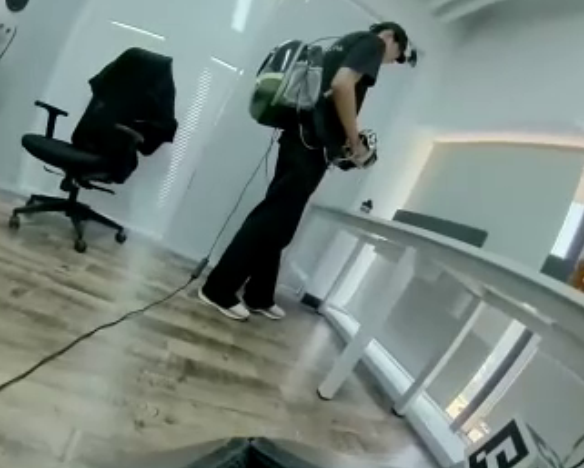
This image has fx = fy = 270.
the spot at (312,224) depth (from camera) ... 222.2 cm
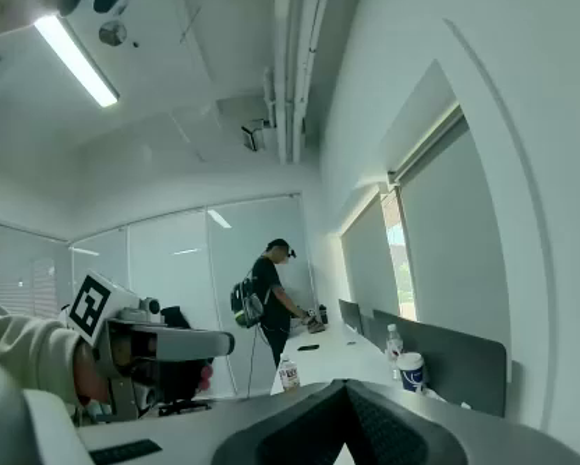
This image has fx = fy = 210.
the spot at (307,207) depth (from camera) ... 271.7 cm
